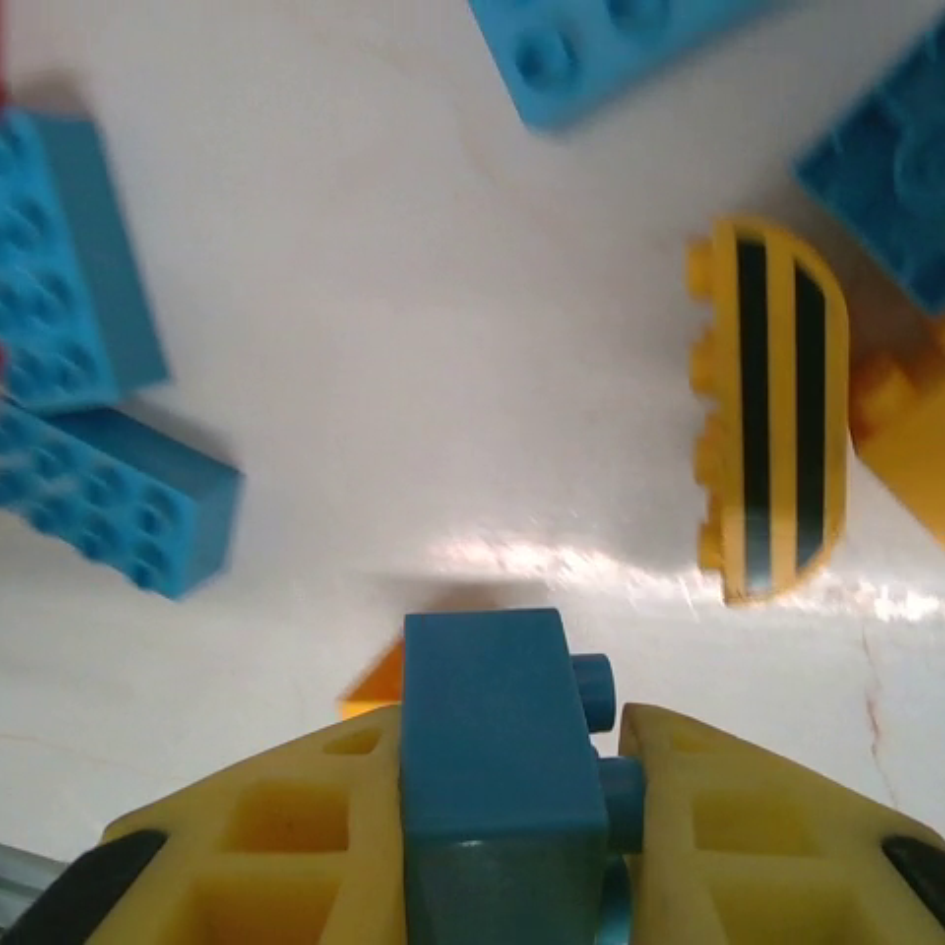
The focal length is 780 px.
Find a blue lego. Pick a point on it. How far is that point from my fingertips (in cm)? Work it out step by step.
Where the fingertips would meet: pixel (523, 749), depth ≈ 9.4 cm
Blue lego: pixel (493, 701), depth ≈ 8.2 cm
Forward = object depth − fingertip depth = 8.2 − 9.4 = -1.2 cm
Right of the fingertips ≈ -0.3 cm
Down from the fingertips ≈ -0.9 cm
Total distance = √(forward² + right² + down²) = √((-1.2)² + (-0.3)² + (-0.9)²) = 1.5 cm
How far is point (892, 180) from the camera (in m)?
0.117
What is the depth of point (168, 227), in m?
0.181
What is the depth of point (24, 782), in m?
0.278
